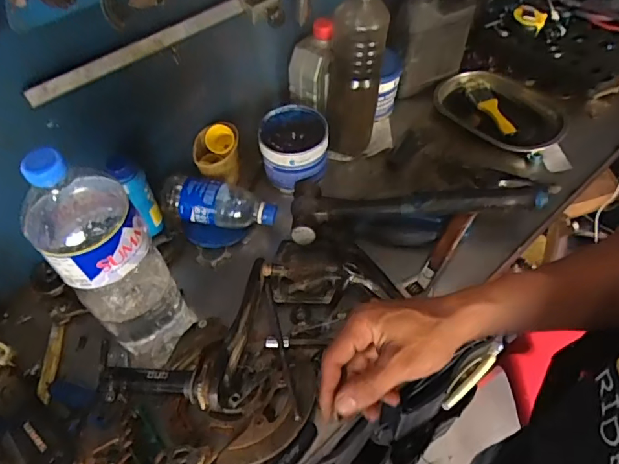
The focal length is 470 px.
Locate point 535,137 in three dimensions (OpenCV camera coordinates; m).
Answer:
(0.363, -0.153, 0.757)

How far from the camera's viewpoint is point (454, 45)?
789 mm

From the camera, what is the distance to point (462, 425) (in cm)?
124.4

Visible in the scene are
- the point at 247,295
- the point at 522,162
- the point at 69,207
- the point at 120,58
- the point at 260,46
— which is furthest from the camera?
the point at 522,162

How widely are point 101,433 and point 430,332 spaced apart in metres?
0.395

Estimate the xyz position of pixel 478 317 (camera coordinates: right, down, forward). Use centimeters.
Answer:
(13.8, 7.0, 38.4)

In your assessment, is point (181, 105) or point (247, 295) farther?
point (181, 105)

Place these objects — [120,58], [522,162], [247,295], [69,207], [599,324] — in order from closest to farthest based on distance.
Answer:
[599,324] → [69,207] → [120,58] → [247,295] → [522,162]

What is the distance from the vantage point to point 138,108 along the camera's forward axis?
0.611 metres

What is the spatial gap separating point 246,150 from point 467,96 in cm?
40.6

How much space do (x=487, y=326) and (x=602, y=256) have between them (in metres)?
0.112

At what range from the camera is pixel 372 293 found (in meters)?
0.578

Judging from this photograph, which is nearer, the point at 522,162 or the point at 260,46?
the point at 260,46

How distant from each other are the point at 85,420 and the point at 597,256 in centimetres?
54.9

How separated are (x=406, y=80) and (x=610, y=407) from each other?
0.631 metres

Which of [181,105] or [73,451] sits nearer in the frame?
[73,451]

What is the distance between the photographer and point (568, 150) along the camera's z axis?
73.9cm

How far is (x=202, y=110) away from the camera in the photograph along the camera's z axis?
69.3 centimetres

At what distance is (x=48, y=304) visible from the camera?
60.9 cm

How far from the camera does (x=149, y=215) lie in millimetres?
643

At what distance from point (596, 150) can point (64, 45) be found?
29.28 inches

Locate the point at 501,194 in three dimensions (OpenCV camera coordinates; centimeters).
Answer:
(25.4, -5.0, 62.4)

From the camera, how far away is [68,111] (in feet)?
1.745
